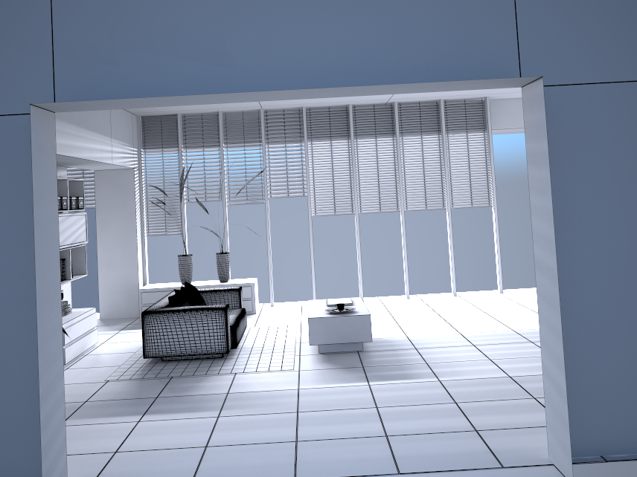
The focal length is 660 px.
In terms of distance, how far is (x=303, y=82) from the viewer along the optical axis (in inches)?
154

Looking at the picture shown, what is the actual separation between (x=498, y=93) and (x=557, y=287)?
22.1 ft

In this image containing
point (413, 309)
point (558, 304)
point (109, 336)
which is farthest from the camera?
point (413, 309)

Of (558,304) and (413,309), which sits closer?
(558,304)

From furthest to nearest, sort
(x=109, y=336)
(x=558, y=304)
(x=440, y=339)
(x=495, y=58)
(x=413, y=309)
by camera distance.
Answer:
1. (x=413, y=309)
2. (x=109, y=336)
3. (x=440, y=339)
4. (x=495, y=58)
5. (x=558, y=304)

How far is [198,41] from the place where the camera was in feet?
12.7

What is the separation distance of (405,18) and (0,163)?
2603 mm

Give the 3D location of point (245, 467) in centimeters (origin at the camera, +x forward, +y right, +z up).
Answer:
(418, -44, -139)

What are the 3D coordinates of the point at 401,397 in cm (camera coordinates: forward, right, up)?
(540, 66, -125)

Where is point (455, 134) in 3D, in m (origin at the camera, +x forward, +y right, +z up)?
(10.22, 2.16, 1.64)

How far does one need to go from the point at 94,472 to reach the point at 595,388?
3.09 m

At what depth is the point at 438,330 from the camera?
7845mm

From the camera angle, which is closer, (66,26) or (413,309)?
(66,26)

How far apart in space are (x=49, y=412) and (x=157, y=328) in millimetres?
3124

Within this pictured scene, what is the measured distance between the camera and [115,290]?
32.4 ft

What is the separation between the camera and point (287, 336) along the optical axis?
792 centimetres

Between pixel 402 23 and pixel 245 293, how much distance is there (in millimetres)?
6270

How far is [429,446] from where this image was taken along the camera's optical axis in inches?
171

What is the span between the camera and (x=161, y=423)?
16.6 feet

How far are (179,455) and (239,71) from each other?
250 centimetres

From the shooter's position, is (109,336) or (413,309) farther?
(413,309)

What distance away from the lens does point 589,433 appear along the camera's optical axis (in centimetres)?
406

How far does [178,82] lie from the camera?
153 inches
